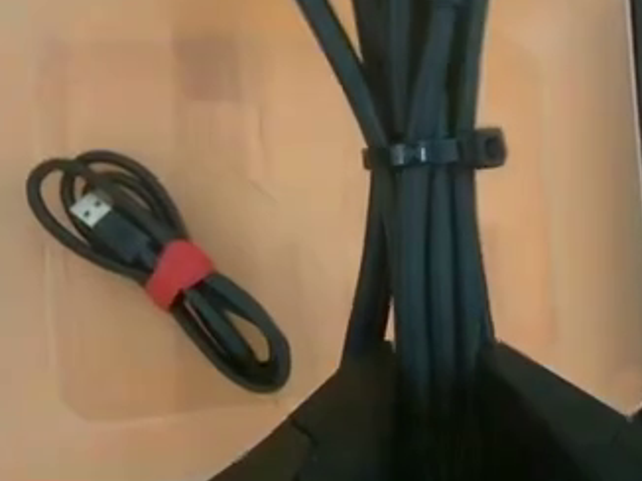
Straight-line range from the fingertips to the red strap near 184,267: 175 millimeters.
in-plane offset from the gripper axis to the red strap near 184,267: Left: 89 millimeters, then down: 40 millimeters.
